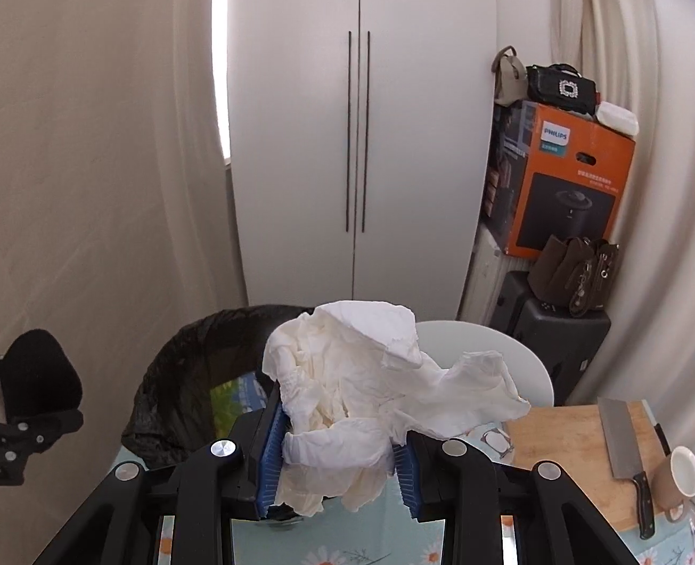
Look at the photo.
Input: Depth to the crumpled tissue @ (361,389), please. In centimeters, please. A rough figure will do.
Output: 10
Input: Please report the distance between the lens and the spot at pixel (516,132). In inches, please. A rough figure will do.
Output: 36
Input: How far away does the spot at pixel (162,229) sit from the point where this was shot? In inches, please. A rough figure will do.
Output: 31
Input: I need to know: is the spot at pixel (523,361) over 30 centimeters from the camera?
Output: Yes.
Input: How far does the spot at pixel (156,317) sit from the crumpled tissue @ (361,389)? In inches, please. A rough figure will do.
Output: 35
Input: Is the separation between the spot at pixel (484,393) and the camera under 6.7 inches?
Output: Yes.
